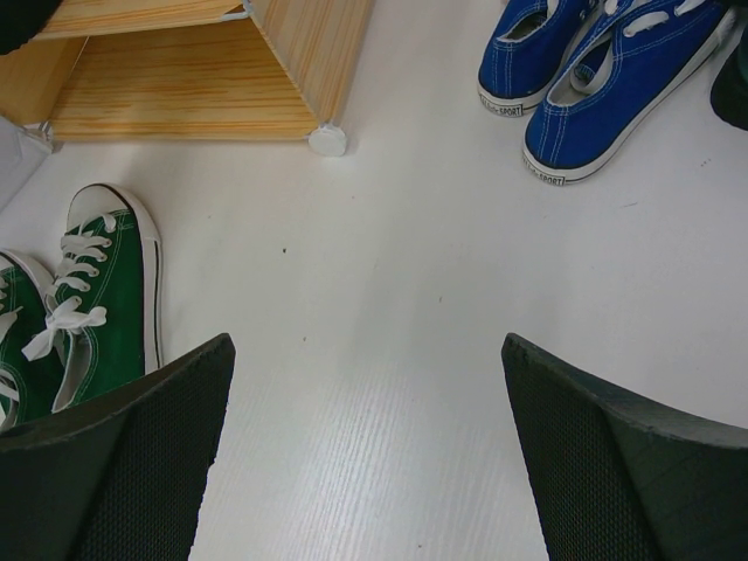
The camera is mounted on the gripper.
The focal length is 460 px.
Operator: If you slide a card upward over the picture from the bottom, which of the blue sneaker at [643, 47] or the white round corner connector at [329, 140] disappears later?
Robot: the blue sneaker
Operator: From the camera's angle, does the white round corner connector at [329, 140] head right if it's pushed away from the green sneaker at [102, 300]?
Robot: yes
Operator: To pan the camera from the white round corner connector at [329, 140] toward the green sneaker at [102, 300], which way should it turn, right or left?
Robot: left
